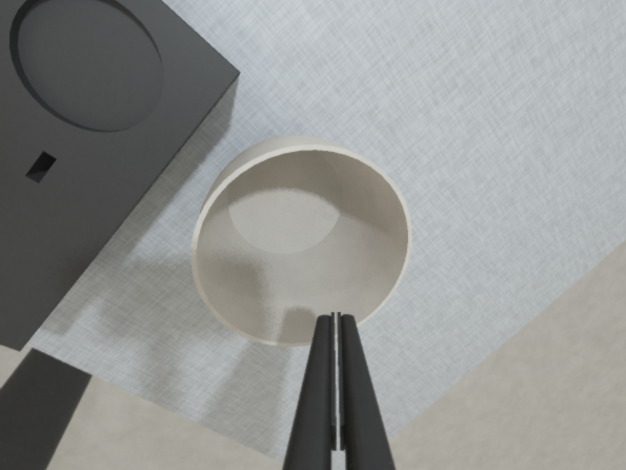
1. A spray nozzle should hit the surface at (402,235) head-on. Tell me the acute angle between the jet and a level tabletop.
1°.
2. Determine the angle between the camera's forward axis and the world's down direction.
27°.
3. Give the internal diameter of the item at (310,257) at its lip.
93 mm.
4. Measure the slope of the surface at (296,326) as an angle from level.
89°.
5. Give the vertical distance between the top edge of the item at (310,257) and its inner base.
76 mm.
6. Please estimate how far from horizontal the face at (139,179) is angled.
0°.
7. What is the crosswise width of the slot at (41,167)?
5 mm.
